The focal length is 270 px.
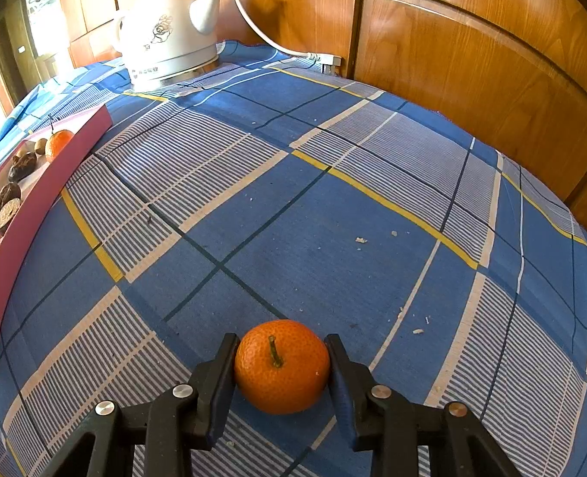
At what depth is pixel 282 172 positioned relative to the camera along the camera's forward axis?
19.1 cm

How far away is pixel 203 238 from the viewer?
152mm

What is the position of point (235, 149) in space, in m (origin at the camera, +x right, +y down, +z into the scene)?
(-0.046, -0.074, 0.206)

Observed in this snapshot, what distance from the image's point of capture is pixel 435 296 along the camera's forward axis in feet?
0.456

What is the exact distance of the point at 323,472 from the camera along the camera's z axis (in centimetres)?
8.2

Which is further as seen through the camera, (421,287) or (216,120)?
(216,120)

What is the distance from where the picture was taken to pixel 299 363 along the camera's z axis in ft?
0.285

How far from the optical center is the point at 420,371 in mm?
113

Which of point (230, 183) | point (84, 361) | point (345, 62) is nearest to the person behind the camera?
point (84, 361)

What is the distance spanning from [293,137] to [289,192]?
7.0 centimetres

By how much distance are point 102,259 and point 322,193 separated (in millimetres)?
154

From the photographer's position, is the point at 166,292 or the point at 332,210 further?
the point at 332,210

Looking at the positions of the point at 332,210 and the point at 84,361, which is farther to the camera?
the point at 332,210

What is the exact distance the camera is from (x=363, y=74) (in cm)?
34.3

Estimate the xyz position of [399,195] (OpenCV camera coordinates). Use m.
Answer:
(0.078, -0.034, 0.186)

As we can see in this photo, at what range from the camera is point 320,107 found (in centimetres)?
26.0

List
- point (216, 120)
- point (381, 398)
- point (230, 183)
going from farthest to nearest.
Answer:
point (216, 120) > point (230, 183) > point (381, 398)

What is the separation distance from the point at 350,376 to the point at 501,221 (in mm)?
204

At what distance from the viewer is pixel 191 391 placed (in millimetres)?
69

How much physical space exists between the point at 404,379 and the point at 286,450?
6.7cm

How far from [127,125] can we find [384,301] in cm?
30.2

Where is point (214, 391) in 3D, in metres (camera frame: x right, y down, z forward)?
(-0.025, 0.048, 0.072)

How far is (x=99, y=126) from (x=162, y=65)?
0.140 meters
